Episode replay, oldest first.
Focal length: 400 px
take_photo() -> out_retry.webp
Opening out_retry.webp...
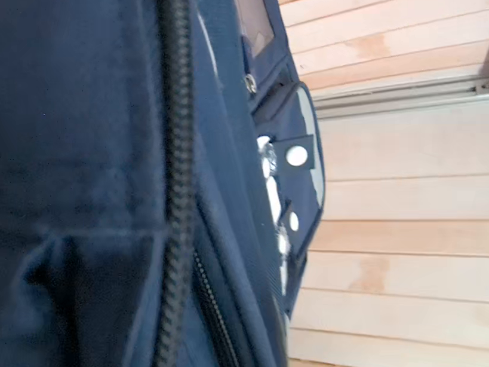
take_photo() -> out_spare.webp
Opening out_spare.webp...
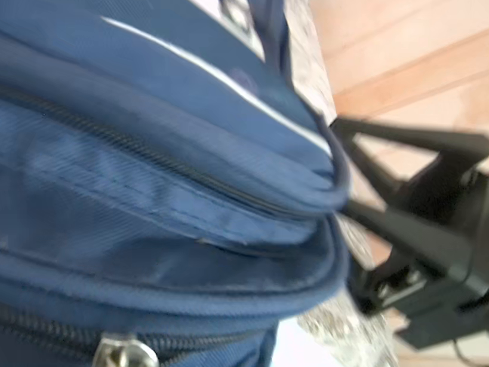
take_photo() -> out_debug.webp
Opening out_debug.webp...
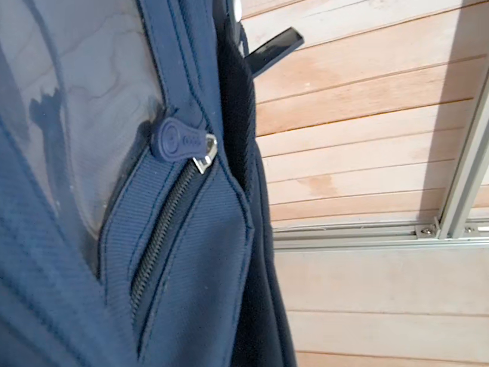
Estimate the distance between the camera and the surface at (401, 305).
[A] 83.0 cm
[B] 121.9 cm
A
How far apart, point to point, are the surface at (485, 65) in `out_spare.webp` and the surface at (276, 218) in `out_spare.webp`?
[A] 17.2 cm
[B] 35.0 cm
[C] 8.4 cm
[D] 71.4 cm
D
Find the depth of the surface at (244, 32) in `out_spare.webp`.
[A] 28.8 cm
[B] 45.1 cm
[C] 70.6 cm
A
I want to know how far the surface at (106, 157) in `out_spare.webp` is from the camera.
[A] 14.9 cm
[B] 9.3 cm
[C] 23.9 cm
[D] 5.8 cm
B
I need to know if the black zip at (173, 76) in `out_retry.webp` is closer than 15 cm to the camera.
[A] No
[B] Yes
B
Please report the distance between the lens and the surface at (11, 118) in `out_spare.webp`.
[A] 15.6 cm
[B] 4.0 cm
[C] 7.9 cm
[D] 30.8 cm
C
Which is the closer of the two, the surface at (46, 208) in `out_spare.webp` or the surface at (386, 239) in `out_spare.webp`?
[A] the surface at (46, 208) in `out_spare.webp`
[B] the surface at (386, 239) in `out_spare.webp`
A
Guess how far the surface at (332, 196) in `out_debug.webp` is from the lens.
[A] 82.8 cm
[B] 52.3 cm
A
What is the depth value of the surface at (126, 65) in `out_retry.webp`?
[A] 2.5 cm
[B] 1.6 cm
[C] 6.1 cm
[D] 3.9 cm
C
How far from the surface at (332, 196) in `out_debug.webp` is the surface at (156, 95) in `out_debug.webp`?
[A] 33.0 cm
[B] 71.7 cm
B
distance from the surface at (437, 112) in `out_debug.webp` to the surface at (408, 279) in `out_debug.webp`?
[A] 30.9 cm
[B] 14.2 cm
A
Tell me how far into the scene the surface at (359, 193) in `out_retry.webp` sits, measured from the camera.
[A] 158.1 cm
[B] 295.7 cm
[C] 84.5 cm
C
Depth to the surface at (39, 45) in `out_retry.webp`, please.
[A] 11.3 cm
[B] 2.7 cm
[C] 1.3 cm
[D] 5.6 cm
D
